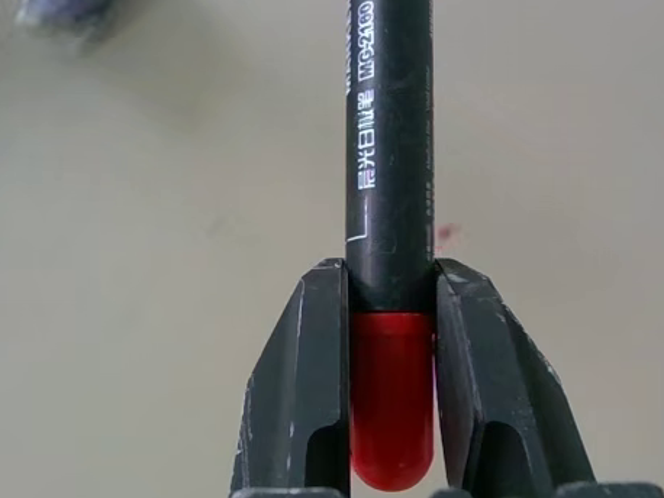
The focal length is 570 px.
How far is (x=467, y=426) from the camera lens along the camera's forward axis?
8.2 centimetres

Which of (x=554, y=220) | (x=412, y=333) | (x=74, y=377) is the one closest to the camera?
(x=412, y=333)

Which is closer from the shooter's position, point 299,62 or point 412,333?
point 412,333

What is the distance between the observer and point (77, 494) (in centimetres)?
16.7

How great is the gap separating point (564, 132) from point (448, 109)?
0.043 meters

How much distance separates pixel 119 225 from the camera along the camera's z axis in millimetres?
176

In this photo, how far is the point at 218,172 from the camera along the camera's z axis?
18.1 cm

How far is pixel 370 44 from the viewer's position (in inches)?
4.31

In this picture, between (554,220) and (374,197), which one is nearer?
(374,197)

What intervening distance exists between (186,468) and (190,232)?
7.1 centimetres

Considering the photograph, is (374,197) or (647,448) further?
(647,448)

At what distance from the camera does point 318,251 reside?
18.3 centimetres

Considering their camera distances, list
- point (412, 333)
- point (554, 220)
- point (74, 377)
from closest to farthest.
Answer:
point (412, 333)
point (74, 377)
point (554, 220)

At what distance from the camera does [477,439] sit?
79 millimetres

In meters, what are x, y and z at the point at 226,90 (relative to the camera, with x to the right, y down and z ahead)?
(-0.034, -0.051, 0.184)

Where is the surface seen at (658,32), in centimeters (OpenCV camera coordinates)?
(12.2, -8.1, 20.8)

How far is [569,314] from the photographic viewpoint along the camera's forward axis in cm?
19.3

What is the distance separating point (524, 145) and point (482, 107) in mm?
20

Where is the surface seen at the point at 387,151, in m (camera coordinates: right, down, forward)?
(0.011, -0.018, 0.108)

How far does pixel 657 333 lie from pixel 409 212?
0.138m

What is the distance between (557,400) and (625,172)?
0.149 m

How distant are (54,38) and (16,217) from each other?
0.058 meters

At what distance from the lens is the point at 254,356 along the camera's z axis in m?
0.177
